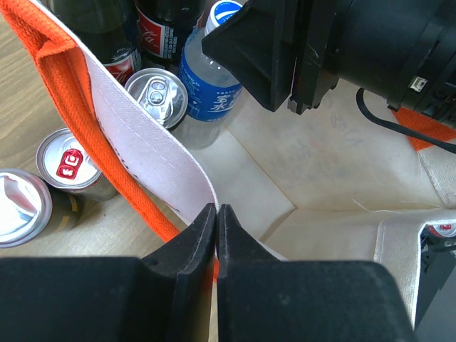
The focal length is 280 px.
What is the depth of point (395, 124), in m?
0.205
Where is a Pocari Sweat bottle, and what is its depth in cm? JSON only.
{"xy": [214, 89], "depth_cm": 23.8}
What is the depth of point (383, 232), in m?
0.185
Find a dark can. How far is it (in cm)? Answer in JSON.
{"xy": [33, 208], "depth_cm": 19.9}
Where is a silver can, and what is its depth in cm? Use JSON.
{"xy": [157, 89], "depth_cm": 23.7}
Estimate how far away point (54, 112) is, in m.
0.348
